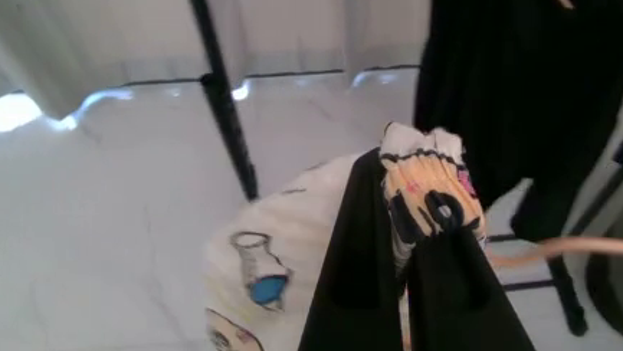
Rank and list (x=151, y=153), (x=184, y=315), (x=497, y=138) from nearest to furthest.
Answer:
(x=497, y=138), (x=184, y=315), (x=151, y=153)

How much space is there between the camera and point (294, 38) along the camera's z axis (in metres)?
1.572

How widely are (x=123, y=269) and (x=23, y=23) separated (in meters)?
0.719

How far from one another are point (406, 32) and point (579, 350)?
3.443 feet

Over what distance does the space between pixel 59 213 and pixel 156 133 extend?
36.5cm

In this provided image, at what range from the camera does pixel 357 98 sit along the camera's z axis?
1.595 meters

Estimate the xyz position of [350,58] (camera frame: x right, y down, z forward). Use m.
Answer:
(0.131, -0.385, 1.536)

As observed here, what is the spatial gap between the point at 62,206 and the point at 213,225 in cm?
45.5

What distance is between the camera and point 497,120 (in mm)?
662

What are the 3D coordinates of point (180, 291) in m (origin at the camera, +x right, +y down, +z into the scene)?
(-0.338, 0.304, 1.254)

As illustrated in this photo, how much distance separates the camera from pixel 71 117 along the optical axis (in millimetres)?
1605

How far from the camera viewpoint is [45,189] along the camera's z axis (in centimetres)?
145.4

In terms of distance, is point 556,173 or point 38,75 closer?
point 556,173

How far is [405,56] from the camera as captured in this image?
160.9 centimetres

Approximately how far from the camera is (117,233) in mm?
1358

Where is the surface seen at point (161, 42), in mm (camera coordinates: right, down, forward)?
(-480, -431, 1561)

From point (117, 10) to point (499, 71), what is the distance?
1.229 metres

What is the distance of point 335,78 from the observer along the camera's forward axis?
1653 mm

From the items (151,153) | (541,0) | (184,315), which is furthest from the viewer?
(151,153)

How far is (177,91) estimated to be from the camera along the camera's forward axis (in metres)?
1.640

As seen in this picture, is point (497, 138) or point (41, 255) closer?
point (497, 138)

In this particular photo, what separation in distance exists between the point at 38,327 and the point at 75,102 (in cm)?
73.1

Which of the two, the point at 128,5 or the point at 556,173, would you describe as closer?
the point at 556,173
